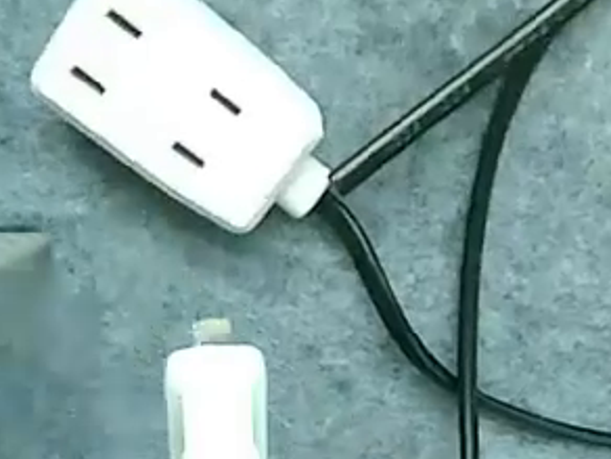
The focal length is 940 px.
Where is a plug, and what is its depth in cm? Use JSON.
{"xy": [145, 70], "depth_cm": 17.0}
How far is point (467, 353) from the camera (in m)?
0.199
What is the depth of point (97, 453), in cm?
21.6
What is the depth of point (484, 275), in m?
0.198
